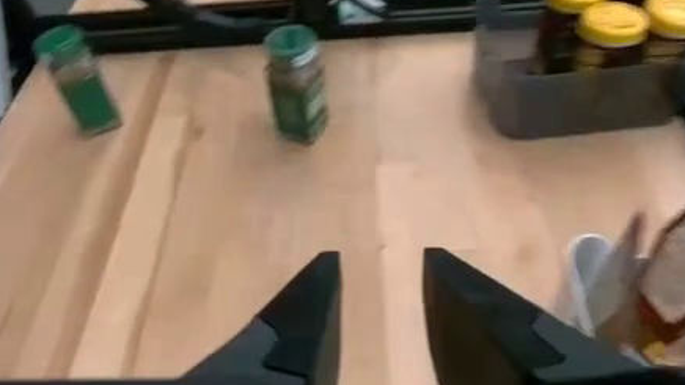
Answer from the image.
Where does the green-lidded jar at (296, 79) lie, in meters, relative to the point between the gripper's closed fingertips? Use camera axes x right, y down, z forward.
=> (-0.039, -0.111, 0.342)
